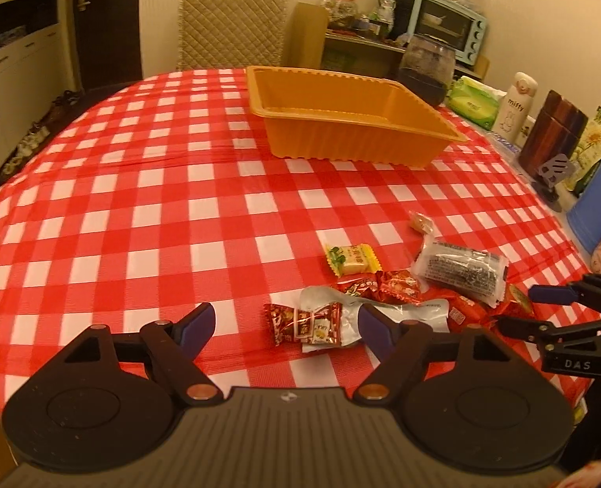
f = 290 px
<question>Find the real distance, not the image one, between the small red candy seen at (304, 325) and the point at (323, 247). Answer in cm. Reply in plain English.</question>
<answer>roughly 8.6 centimetres</answer>
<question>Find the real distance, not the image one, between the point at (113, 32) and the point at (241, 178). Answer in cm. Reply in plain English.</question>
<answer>roughly 297.1 centimetres</answer>
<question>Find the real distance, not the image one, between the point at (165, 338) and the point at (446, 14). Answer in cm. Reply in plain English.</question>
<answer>roughly 153.5 centimetres</answer>
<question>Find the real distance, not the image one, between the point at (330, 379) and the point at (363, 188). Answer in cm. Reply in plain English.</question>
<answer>roughly 21.0 centimetres</answer>
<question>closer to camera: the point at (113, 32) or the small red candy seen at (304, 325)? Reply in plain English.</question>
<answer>It looks like the small red candy seen at (304, 325) is nearer.</answer>
